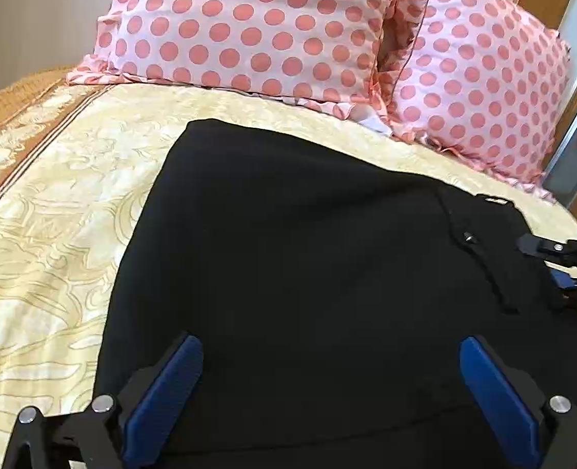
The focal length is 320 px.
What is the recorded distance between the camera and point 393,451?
99mm

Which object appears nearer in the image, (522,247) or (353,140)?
(522,247)

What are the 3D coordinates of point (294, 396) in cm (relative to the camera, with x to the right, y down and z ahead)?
(0.1, 6.4, 11.3)

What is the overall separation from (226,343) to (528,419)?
11.2 cm

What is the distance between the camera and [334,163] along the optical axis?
0.223 m

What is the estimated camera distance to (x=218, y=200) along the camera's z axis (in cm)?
17.5

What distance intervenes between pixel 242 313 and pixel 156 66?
1.352ft

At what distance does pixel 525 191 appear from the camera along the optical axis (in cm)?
51.2

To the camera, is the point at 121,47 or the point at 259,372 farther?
the point at 121,47

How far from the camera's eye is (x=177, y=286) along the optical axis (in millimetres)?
134

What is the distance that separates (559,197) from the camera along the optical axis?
4.114ft

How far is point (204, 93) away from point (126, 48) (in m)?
0.158

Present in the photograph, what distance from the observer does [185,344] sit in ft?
0.339

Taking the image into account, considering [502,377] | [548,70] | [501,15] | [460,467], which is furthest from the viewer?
[548,70]

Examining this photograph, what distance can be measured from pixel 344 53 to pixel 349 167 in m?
0.297

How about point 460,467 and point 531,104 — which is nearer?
point 460,467

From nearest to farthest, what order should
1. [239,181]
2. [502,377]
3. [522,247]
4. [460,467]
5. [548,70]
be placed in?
1. [502,377]
2. [460,467]
3. [239,181]
4. [522,247]
5. [548,70]

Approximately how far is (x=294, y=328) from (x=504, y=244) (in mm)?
202

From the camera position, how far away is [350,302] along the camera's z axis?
0.154m

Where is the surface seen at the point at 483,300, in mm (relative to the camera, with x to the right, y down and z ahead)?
(126, 42, 174)

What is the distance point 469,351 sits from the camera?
96 mm

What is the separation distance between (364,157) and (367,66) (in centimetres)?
20.6

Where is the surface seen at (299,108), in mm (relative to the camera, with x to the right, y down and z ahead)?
(12, -182, 431)
